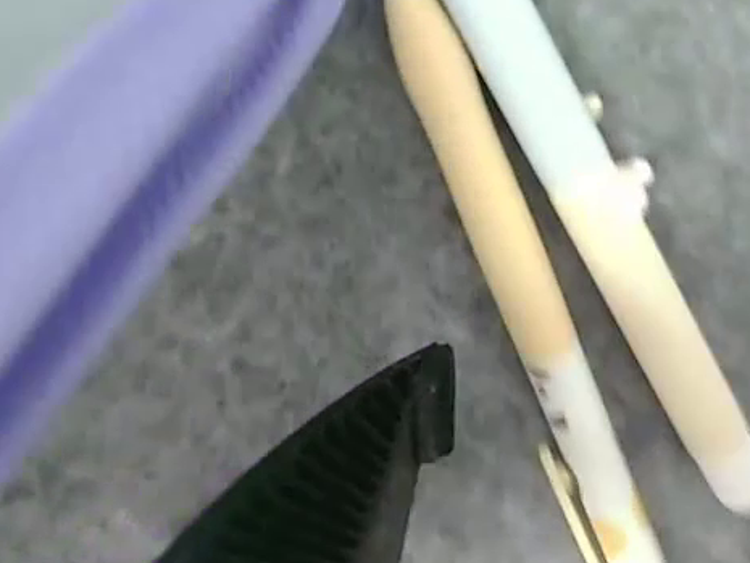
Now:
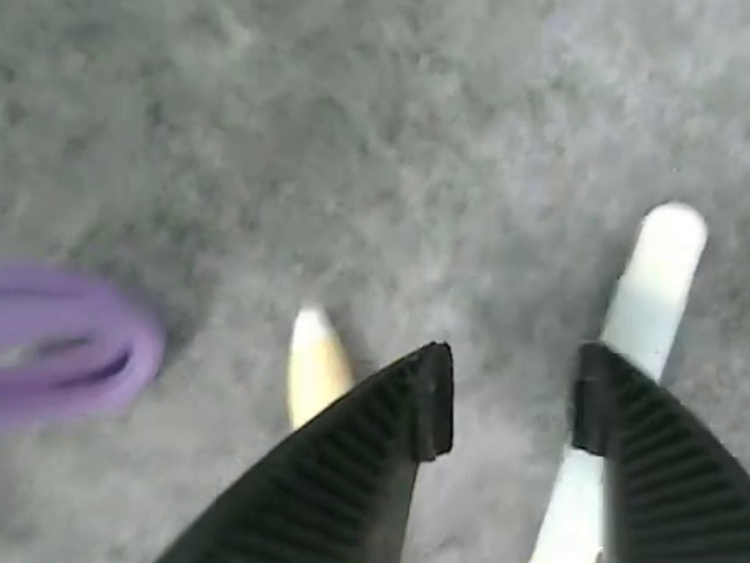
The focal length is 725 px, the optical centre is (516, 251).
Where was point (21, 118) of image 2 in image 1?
[242, 370]
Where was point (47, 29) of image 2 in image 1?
[291, 305]
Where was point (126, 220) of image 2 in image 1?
hidden
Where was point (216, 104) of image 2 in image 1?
hidden
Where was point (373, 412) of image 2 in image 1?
on the gripper
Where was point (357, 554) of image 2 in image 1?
on the gripper
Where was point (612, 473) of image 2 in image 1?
on the gripper
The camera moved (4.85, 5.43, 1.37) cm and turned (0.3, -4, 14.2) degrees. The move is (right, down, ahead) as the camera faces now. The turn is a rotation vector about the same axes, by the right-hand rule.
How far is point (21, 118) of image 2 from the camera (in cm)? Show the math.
In image 1: (242, 370)
Lens distortion: small
Corrected for the turn = (242, 370) rotated by (-0.3, 4, -14.2) degrees = (335, 427)
Disparity in x = 335 − 21 = 314 px
Pixels from centre = 335 − 516 = -181 px
Depth = (focal length × move right − pixels from centre × move ahead) ÷ disparity = (725 × 4.85 − (-181) × 1.37) ÷ 314 = (3516.25 − (-247.97)) ÷ 314 = 3764.22 ÷ 314 = 12.0 cm
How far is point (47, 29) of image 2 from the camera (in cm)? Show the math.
In image 1: (291, 305)
Lens distortion: small
Corrected for the turn = (291, 305) rotated by (-0.3, 4, -14.2) degrees = (365, 354)
Disparity in y = 354 − 29 = 325 px
Pixels from centre = 354 − 251 = 103 px
Depth = (focal length × move down − pixels from centre × move ahead) ÷ disparity = (725 × 5.43 − 103 × 1.37) ÷ 325 = (3936.75 − 141.11) ÷ 325 = 3795.64 ÷ 325 = 11.7 cm
